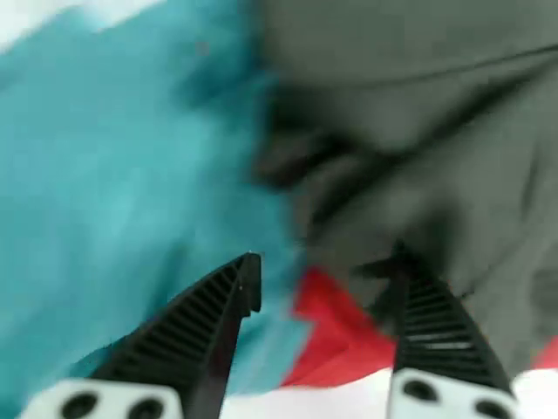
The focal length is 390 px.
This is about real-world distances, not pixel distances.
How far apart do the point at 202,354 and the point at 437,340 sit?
53mm

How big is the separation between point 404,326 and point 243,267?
0.051 meters

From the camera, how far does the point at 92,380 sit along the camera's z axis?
7.7cm

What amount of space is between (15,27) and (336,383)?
23.9cm

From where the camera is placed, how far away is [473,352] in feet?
0.279

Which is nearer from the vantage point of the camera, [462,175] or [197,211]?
[462,175]

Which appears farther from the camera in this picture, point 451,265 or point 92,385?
point 451,265

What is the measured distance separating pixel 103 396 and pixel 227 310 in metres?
0.038

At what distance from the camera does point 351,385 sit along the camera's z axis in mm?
204

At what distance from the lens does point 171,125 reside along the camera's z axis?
0.174 meters

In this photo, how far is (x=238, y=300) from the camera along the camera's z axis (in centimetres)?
11.7

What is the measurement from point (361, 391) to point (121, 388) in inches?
6.32

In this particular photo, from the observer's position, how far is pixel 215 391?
3.69 inches

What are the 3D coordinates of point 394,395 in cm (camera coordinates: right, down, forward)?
(2.1, 3.4, 7.3)

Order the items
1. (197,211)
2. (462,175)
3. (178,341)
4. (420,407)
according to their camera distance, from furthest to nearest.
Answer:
1. (197,211)
2. (462,175)
3. (178,341)
4. (420,407)

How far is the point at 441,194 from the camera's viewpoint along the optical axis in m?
0.118

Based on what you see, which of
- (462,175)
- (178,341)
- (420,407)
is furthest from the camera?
(462,175)

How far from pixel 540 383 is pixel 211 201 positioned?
0.180 m

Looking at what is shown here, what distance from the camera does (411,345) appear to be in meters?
0.089

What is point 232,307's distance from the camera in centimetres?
10.8

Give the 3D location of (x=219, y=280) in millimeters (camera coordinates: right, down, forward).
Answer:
(-17, 21, 116)

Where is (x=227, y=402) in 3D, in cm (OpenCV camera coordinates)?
(-2.7, 10.4, 21.3)

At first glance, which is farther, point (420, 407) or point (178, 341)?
point (178, 341)
